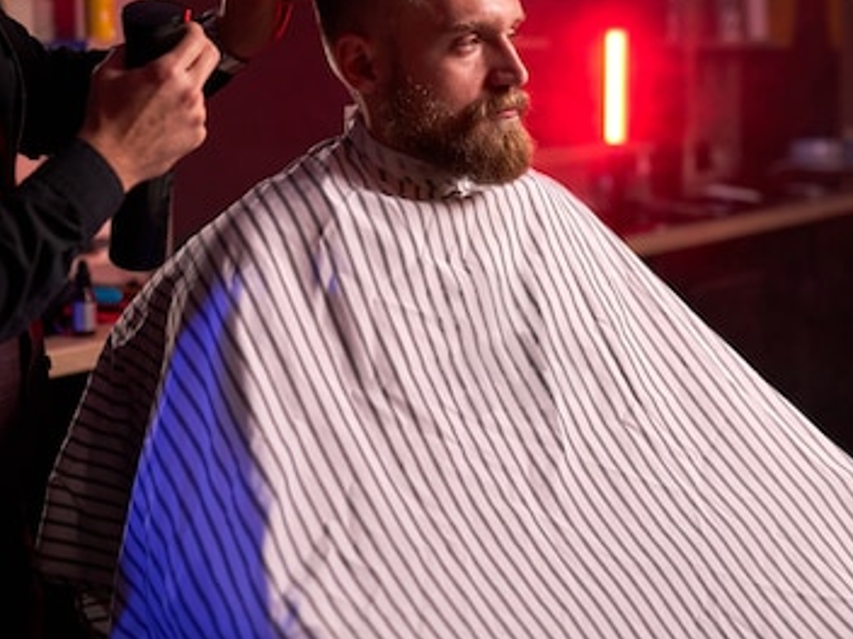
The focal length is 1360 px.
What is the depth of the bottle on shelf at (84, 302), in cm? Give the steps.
Edge pixels: (84, 260), (84, 336)
True size ~ 12.6 cm
Apparent size = 336 - 260 = 76 px
Distance = focal length * true size / apparent size = 1360 * 12.6 / 76 = 225.5 cm
